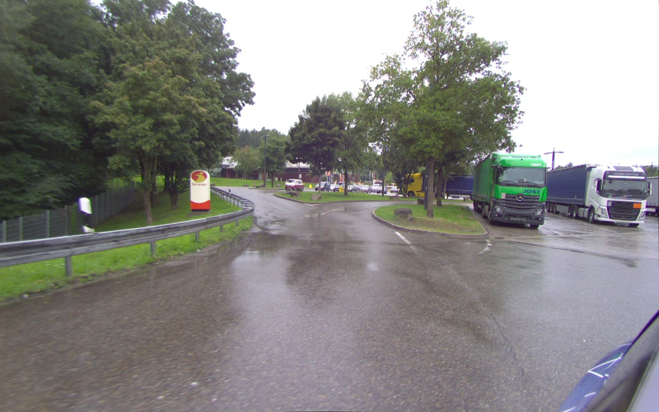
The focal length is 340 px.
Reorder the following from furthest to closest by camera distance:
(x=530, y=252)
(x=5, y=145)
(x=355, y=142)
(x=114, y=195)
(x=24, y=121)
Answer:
(x=355, y=142) → (x=114, y=195) → (x=5, y=145) → (x=24, y=121) → (x=530, y=252)

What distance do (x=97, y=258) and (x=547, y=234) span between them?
16.5 m

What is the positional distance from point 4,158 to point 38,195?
241 centimetres

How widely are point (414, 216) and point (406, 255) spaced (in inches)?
345

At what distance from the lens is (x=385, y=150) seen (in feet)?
100

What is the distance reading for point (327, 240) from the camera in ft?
35.5

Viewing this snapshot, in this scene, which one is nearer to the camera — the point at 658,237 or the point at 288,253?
the point at 288,253

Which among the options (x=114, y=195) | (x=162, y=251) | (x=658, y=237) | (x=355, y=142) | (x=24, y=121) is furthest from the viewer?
(x=355, y=142)

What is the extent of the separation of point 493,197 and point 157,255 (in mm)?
17213

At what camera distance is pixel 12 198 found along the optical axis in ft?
57.4

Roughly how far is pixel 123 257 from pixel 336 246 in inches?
205

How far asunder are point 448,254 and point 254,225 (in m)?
8.24

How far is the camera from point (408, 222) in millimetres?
15349

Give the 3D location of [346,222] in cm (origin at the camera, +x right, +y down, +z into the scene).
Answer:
(99, 93, 1573)

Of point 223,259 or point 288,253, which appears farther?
point 288,253

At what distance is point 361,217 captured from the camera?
18.6m

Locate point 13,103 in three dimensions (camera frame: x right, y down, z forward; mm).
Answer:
(-16179, -4922, 17682)

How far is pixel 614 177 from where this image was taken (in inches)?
847

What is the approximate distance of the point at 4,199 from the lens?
17336mm

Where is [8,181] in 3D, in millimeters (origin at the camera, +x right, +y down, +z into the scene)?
(-16569, -1015, 17823)

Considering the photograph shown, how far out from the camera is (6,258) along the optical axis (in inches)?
175

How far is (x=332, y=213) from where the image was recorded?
67.9ft

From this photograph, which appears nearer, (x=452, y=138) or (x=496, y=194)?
(x=452, y=138)
